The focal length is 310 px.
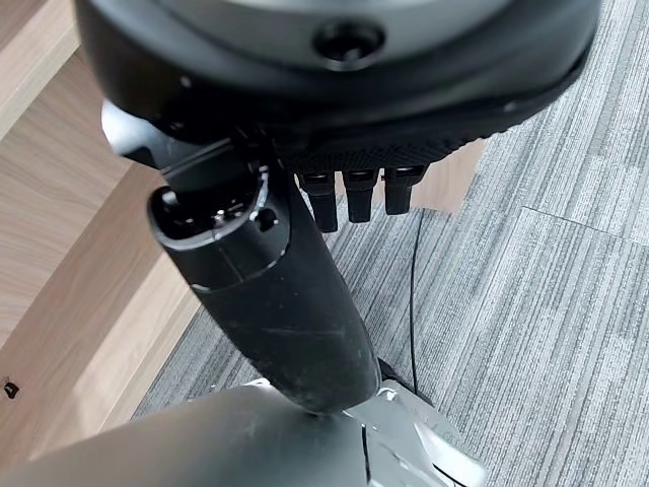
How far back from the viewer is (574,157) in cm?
53.6

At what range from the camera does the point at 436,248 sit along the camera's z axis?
53.8cm

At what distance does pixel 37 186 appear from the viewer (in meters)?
0.559

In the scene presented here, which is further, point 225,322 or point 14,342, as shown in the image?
point 14,342

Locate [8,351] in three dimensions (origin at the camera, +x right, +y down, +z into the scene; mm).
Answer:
(-629, 192, 593)

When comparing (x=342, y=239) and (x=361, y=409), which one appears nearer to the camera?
(x=361, y=409)

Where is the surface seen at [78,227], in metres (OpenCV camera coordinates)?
(-0.529, -0.058, 0.651)

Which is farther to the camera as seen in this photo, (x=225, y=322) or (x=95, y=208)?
(x=95, y=208)

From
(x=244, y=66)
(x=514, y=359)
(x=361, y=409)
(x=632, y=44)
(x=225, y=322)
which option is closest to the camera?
(x=244, y=66)

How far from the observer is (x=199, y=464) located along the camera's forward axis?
83 millimetres

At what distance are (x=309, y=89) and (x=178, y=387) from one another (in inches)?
25.13

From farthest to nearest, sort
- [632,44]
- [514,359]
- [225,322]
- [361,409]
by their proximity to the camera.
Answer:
1. [632,44]
2. [514,359]
3. [361,409]
4. [225,322]

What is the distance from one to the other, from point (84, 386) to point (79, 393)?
0.014 metres

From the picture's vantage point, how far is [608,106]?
0.552 meters

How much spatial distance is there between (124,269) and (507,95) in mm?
690

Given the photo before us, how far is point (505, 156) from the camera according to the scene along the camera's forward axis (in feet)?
1.849

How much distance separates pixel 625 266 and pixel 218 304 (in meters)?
0.630

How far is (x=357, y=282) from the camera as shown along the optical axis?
1.801 feet

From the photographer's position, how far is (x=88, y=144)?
1.985ft

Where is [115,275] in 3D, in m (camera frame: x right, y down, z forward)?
(-0.408, 0.040, 0.592)

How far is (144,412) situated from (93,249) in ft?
1.116

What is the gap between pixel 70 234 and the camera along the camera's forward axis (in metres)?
0.643

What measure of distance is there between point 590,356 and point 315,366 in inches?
21.07
